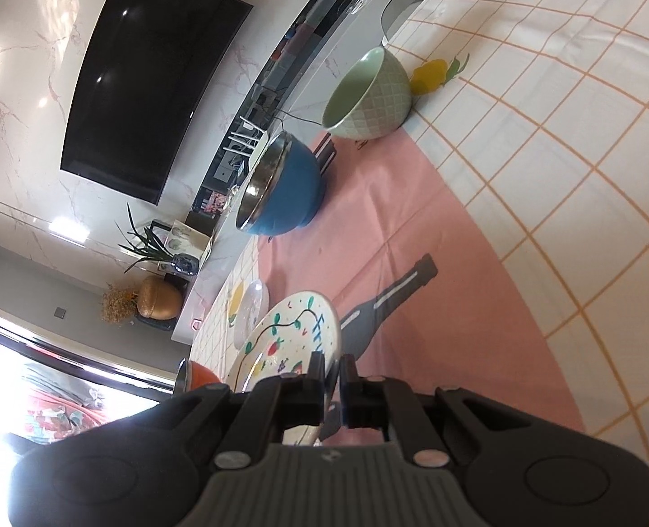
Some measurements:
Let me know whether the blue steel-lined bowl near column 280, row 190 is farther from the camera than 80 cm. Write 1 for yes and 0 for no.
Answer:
0
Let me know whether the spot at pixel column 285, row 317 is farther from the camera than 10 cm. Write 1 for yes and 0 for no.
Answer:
1
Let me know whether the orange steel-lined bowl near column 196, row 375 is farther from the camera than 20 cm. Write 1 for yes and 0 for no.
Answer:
1
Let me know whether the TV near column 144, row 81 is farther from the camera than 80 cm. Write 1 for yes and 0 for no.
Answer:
1
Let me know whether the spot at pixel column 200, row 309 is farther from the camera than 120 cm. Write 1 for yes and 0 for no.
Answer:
1
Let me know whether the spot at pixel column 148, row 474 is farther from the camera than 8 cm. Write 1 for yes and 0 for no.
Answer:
0
